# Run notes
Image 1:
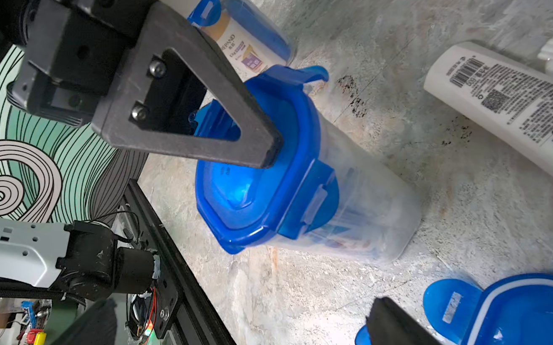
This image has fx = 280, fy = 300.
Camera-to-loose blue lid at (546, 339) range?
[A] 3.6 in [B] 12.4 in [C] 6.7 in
C
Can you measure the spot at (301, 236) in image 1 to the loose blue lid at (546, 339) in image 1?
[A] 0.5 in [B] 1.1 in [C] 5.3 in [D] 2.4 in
C
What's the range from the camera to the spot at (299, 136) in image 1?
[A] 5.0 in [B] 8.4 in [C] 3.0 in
A
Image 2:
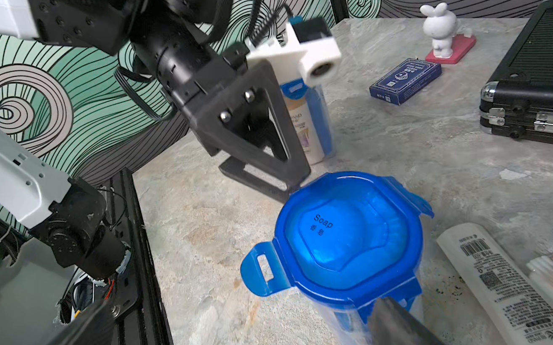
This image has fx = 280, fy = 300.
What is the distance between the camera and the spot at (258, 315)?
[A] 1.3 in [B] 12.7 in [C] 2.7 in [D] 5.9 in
B
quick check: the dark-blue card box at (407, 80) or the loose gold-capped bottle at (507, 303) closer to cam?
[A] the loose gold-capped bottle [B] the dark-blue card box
A
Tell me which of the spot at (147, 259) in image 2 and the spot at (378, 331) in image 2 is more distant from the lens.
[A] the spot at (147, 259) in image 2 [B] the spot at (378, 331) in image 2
A
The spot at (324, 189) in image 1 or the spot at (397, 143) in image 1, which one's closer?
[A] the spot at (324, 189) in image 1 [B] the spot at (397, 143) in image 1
A
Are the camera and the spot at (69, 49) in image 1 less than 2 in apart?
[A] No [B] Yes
A
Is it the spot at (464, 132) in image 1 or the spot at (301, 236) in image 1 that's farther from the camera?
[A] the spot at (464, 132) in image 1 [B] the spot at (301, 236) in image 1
A
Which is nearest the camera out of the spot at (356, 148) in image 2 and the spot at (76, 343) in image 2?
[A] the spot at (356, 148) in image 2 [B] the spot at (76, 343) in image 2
B
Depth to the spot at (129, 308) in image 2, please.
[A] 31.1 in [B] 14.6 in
B
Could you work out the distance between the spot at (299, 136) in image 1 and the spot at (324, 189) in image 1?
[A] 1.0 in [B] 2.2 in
A
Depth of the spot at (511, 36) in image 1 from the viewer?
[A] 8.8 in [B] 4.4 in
A
